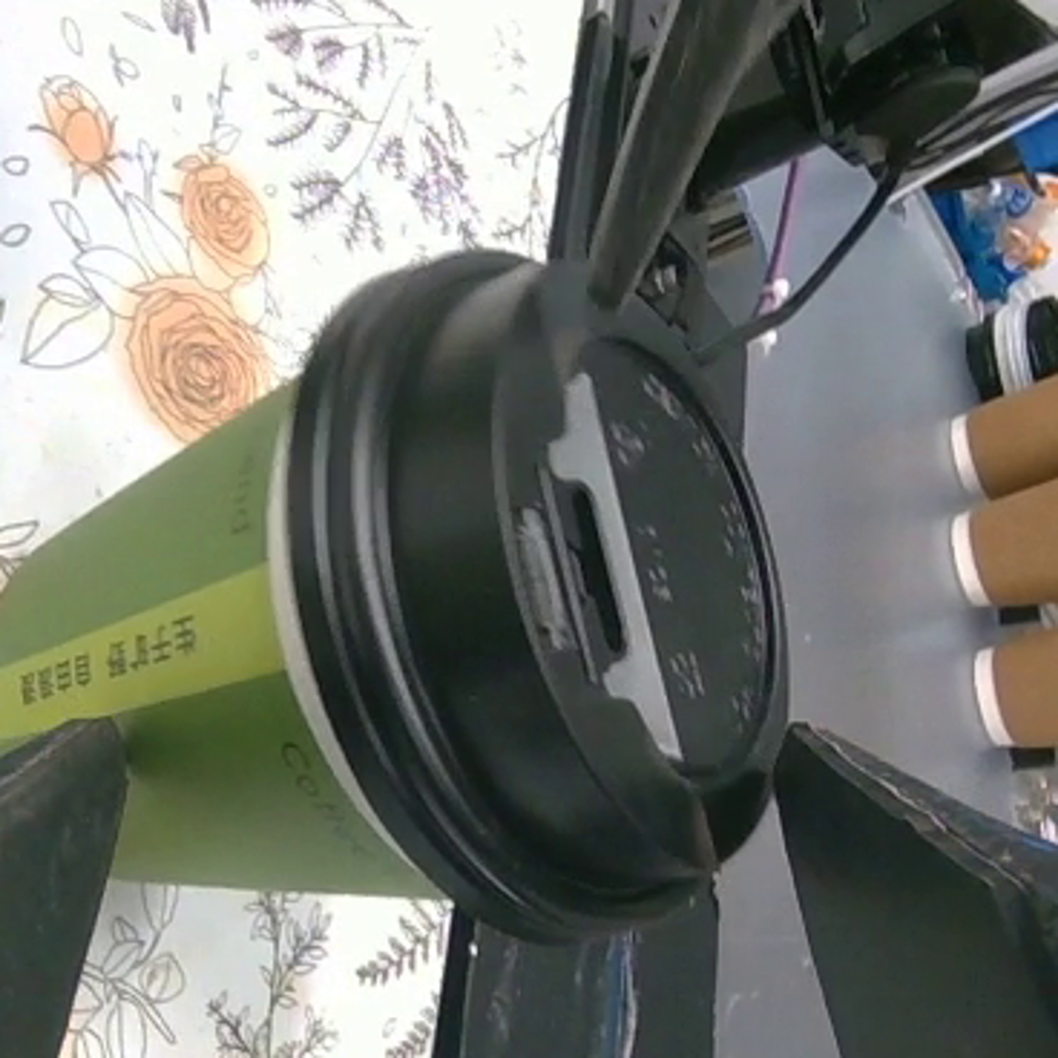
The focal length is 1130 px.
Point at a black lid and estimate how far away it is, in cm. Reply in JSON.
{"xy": [544, 619], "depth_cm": 11.3}
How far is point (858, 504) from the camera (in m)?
0.585
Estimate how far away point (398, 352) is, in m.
0.123
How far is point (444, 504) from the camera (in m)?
0.113
